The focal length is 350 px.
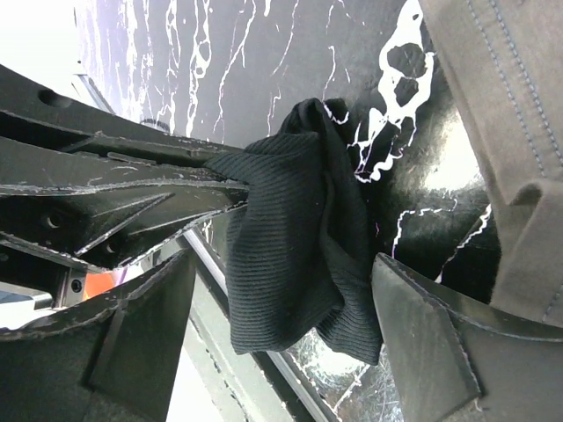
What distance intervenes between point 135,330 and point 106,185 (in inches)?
2.11

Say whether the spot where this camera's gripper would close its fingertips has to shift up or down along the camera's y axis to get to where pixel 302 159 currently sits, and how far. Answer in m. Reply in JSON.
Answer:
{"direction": "up", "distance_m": 0.040}

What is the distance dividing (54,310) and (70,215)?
0.043m

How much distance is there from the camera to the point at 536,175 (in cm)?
9.5

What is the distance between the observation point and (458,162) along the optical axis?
11.6 centimetres

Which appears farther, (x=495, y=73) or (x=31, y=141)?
(x=31, y=141)

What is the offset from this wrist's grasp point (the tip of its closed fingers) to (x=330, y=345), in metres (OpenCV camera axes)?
(0.023, 0.041, 0.009)

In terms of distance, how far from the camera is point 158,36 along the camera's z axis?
281mm

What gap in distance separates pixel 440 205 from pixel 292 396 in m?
0.180

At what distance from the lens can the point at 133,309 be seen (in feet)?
0.288

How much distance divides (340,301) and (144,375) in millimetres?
82

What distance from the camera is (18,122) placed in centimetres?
11.3

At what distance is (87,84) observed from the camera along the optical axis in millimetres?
503

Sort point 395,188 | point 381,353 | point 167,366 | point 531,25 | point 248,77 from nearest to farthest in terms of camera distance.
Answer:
point 531,25 < point 167,366 < point 395,188 < point 381,353 < point 248,77

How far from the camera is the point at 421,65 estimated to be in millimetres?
119

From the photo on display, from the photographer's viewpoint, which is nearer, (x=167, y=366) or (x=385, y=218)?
(x=167, y=366)

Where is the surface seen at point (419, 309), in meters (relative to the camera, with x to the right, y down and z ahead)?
(0.037, 0.026, 0.094)

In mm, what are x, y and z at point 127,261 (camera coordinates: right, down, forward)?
(-73, 22, 158)

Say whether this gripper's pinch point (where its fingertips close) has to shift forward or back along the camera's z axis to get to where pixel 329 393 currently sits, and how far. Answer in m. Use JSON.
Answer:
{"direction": "forward", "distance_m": 0.049}

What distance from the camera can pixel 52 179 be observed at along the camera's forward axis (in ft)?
0.356

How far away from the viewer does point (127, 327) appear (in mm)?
85

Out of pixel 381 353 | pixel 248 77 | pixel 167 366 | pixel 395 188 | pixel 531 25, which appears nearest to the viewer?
pixel 531 25

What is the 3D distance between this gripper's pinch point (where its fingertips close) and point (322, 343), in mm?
73

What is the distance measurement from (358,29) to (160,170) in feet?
0.313

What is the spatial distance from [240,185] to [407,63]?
0.077 meters

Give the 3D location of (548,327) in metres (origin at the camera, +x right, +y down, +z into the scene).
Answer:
(0.053, 0.023, 0.069)

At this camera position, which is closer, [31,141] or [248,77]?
[31,141]
